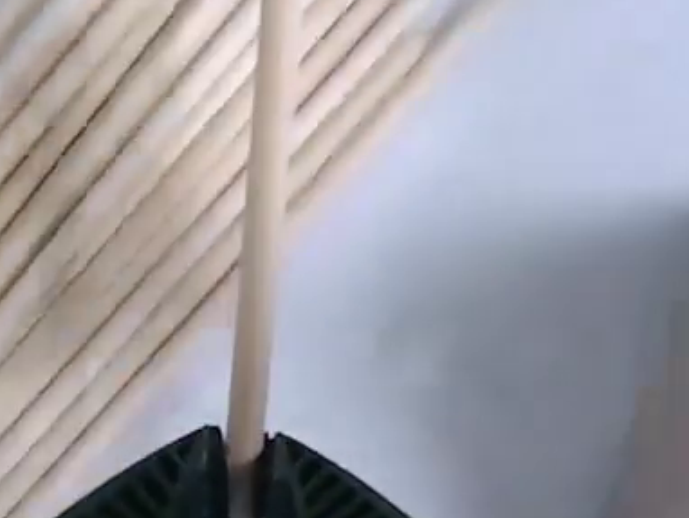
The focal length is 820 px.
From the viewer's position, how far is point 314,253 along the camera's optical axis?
18.5 centimetres

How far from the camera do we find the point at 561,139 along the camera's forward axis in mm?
193

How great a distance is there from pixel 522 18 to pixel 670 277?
6.7cm

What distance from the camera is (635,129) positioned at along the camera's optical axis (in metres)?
0.195

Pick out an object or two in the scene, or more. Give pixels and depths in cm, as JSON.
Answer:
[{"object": "single chopstick", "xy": [269, 166], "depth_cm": 12.5}]

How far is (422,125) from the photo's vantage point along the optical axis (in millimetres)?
188

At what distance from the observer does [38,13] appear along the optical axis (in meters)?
0.173

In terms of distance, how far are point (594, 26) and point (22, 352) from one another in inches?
5.70

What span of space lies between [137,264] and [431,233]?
6.6 cm

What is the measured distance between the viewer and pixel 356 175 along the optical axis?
0.186 meters

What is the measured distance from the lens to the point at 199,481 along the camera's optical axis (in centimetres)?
11.7

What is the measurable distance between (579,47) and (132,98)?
0.325 feet

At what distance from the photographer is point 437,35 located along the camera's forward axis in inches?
7.37

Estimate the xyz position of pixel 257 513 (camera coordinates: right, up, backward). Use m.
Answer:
(-0.014, -0.042, -0.131)

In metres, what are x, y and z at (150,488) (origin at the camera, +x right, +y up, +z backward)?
(-0.028, -0.033, -0.114)
